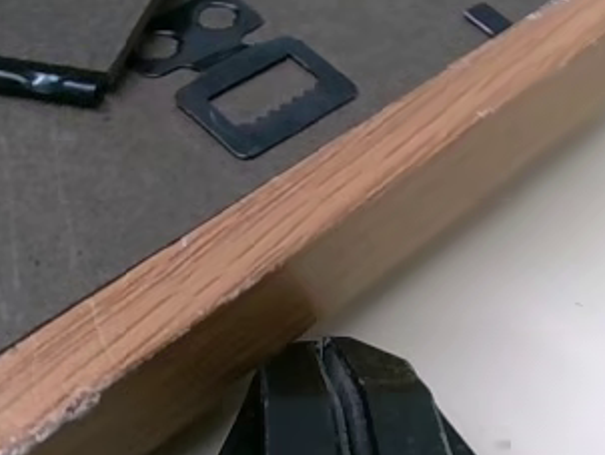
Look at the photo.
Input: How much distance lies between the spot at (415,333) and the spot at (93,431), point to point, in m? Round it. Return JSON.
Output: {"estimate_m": 0.06}
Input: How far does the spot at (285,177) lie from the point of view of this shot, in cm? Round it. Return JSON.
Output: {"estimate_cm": 9}
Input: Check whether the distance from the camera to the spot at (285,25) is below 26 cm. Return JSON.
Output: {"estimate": true}
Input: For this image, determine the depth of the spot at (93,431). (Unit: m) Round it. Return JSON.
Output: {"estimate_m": 0.08}
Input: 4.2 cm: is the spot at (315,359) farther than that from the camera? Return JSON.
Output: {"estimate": true}
